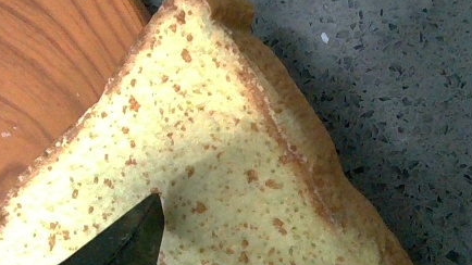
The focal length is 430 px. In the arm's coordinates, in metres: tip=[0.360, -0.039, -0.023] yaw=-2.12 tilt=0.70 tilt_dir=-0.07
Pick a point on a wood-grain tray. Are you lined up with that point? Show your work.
Wood-grain tray: pixel (23, 26)
Where the gripper would land if it went straight down: (330, 204)
Gap right in the image ~ -0.122 m
Gap up in the image ~ 0.056 m
Image right, in the arm's axes = (cos(yaw), sin(yaw)) = (cos(-2.12), sin(-2.12)) = (-0.522, -0.853)
Image up, in the arm's axes = (-sin(yaw), cos(yaw)) = (0.853, -0.522)
Move = gap right * image right + gap up * image up = -0.122 * (-0.522, -0.853) + 0.056 * (0.853, -0.522) = (0.111, 0.075) m
Goal = tip + move = (0.360, -0.039) + (0.111, 0.075) = (0.471, 0.036) m
Distance to move = sqrt(0.111**2 + 0.075**2) = 0.134 m
Lined up (within 0.02 m)? 0.134 >= 0.02, so no
